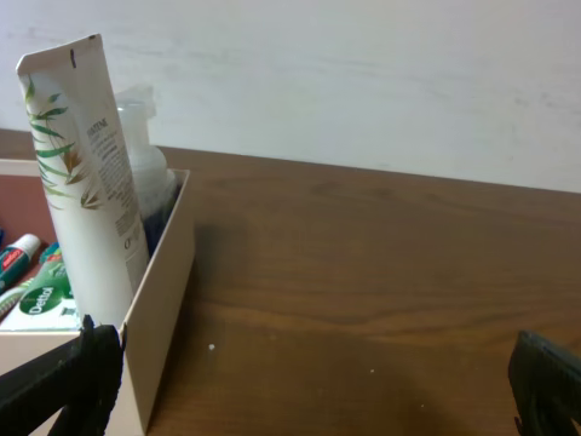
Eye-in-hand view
As for the spot at pixel [178, 114] and the spot at pixel [275, 340], the farther away is the spot at pixel [178, 114].
The actual distance between the wall at [415, 85] and the spot at pixel [275, 340] is close to 41 cm.
The camera sees the wall at [415, 85] at a depth of 55 cm.
